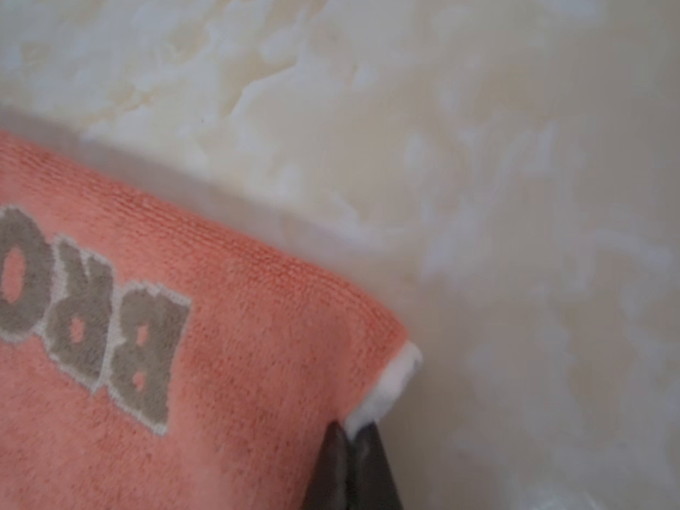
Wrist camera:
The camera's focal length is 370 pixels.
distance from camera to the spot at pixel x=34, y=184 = 115 mm
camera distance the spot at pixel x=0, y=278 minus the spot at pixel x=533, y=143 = 23 mm
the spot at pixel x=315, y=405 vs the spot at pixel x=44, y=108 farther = the spot at pixel x=44, y=108
